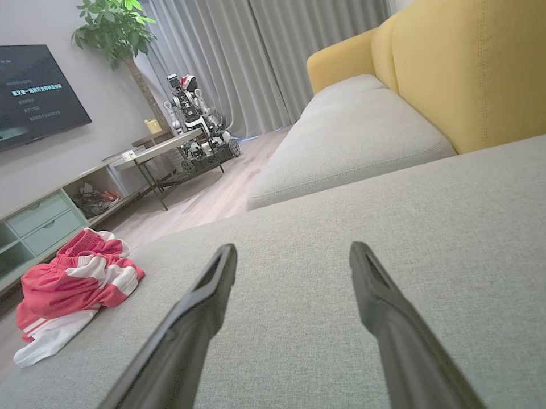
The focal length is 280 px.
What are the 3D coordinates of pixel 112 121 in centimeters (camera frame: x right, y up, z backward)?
(-175.2, 89.9, -321.2)

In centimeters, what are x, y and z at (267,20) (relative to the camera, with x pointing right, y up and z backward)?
(-6.1, 223.6, -357.2)

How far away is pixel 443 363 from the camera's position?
56 millimetres

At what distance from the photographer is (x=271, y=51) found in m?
3.714

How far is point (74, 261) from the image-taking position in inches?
17.23

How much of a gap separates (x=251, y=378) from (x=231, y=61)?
4210 mm

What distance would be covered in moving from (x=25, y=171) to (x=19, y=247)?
73.2 cm

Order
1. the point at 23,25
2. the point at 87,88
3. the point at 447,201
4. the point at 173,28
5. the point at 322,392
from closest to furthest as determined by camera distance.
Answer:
the point at 322,392, the point at 447,201, the point at 23,25, the point at 87,88, the point at 173,28

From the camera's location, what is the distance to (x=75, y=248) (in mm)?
500

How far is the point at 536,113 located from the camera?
51.2 centimetres

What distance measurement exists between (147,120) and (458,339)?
3666 millimetres

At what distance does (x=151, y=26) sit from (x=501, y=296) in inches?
188.30

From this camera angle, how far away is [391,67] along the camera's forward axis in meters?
1.594

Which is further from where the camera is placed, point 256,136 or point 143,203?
point 256,136

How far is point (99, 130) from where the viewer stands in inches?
119.53

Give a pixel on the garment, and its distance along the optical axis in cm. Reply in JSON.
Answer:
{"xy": [78, 284], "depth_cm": 42.2}

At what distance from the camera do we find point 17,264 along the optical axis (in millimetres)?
1940

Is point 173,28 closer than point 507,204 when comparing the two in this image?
No
